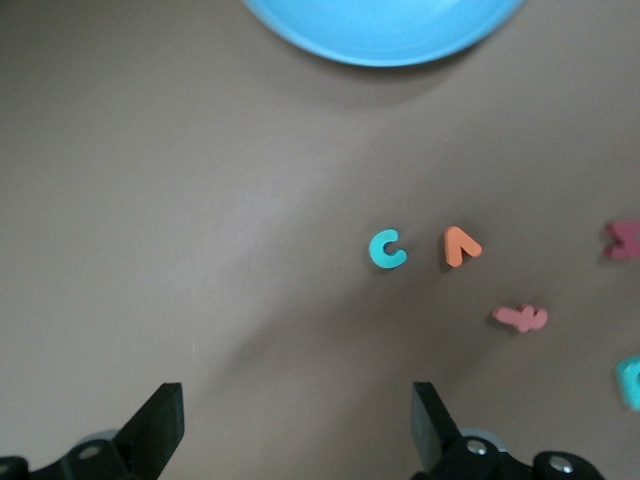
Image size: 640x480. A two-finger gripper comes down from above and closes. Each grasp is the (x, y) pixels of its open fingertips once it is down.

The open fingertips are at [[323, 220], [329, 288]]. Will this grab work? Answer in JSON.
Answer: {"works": false, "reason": "misses"}

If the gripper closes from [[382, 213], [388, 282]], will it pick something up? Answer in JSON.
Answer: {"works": true}

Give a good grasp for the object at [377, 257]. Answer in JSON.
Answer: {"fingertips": [[372, 280], [400, 215]]}

